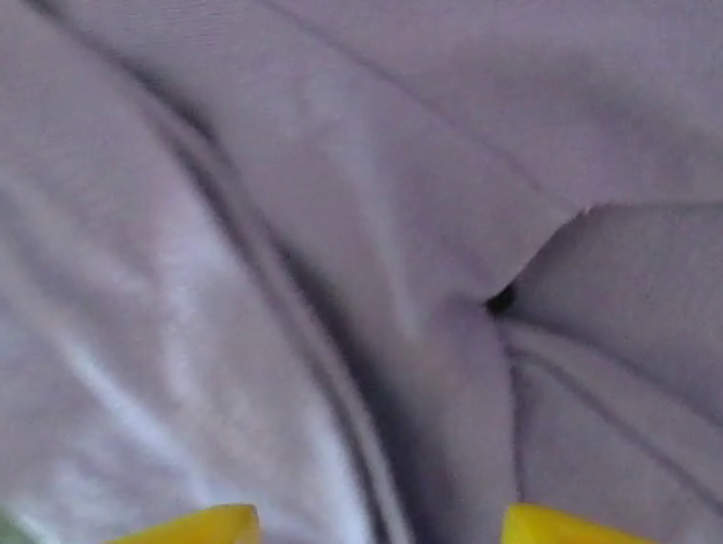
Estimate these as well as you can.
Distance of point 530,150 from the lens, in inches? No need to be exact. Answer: 4 in
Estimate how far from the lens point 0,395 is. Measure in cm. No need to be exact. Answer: 19 cm
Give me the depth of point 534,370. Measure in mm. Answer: 123 mm
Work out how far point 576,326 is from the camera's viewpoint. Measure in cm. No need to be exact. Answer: 12 cm
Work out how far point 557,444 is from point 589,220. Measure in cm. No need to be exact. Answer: 4 cm
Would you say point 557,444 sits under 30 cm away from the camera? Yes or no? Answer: Yes
